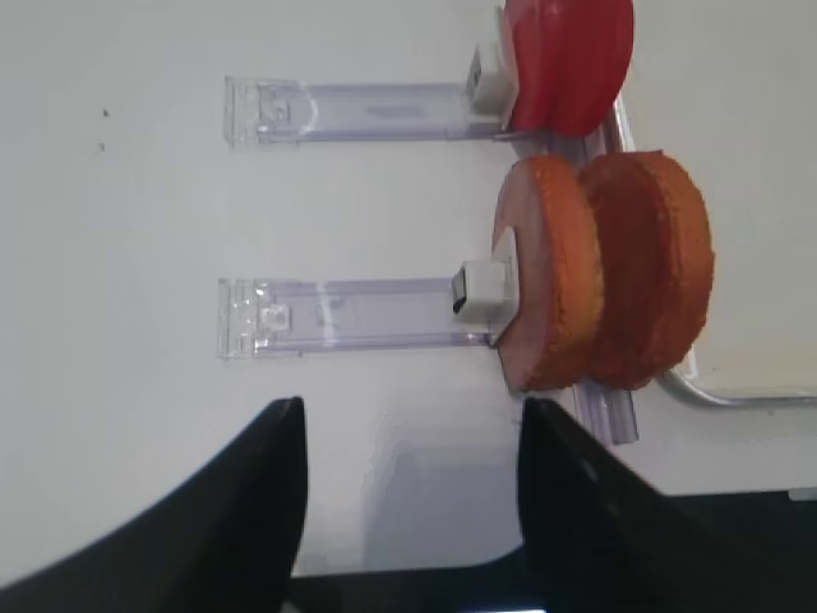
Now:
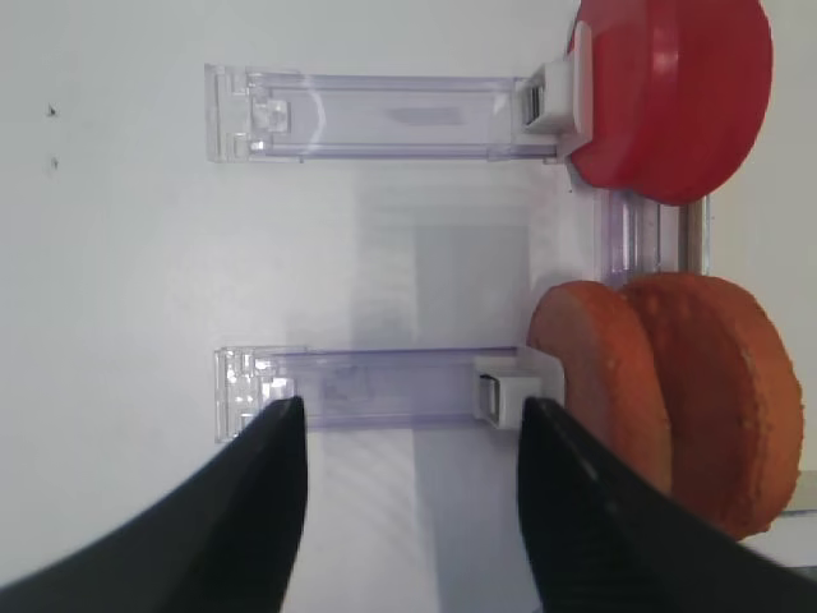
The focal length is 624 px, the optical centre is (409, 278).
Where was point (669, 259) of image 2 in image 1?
hidden
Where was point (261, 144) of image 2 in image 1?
[265, 128]
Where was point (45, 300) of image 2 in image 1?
[79, 244]
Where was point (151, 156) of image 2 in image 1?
[179, 139]
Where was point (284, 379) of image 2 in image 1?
[280, 306]
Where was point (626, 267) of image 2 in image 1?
hidden
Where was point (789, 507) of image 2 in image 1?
[763, 422]
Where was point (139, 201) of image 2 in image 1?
[167, 170]
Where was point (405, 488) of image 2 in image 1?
[392, 406]
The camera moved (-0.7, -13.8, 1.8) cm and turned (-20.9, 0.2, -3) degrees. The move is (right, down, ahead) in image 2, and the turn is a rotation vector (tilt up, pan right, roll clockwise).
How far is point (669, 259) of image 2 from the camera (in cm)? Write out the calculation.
In image 1: hidden, so can't triangulate
Depth ~ 27.7 cm
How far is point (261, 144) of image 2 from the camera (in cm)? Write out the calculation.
In image 1: (265, 128)
Lens distortion: small
Corrected for the turn = (265, 128) rotated by (20.9, -0.2, 3) degrees = (253, -159)
Disparity in y = -159 - 144 = -303 px
Pixels from centre = -159 - 278 = -437 px
Depth = (focal length * move down - pixels from centre * move ahead) / disparity = (624 * (-13.8) - (-437) * 1.8) / (-303) = (-8611.2 - (-786.6)) / (-303) = -7824.6 / (-303) = 25.8 cm
